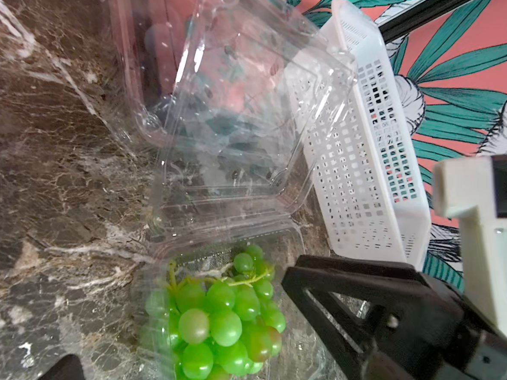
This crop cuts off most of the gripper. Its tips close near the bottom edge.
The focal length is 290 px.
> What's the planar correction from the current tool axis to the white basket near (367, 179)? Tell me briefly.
Move 182 mm right and 48 mm down.
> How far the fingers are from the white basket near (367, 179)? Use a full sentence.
The white basket near (367, 179) sits 330 mm from the gripper's fingertips.
